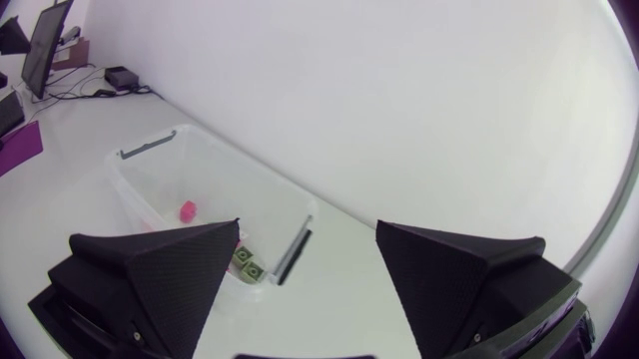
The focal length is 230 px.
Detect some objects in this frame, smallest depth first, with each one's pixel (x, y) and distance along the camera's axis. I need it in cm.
1. olive green block: [252, 273]; 34.6 cm
2. olive green block: [242, 256]; 36.8 cm
3. pink object: [188, 210]; 38.9 cm
4. clear plastic storage box: [182, 175]; 40.0 cm

